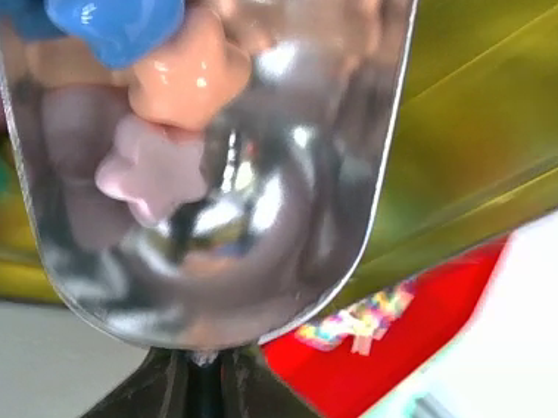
Query: Please tell me the depth of the shiny metal scoop at (240, 234) as seen from the camera. Give it in millimetres. Leave out the unit.
Result: 110
Query: Which of pixel (298, 52) and pixel (535, 290) is at the greater distance from the camera?
Result: pixel (535, 290)
Query: What depth does the camera see pixel (268, 109) at? Give it in millimetres. Leave out the unit.
Result: 105
Query: Report the depth value at pixel (119, 133). Give it in millimetres. Leave out the unit.
Result: 101
Query: I'd like to know the distance between pixel (119, 133) and the shiny metal scoop at (240, 234). Give it in millimetres. Leave out the unit.
Result: 29
Query: Tell me the distance from the camera to pixel (59, 233). Give it in millimetres. Leave out the unit.
Result: 97
Query: What's the camera's distance to pixel (128, 128)? Give it in millimetres. Leave out the unit.
Result: 101
Query: What's the distance from my viewpoint to pixel (309, 202)? Give it in millimetres. Leave out the unit.
Result: 109
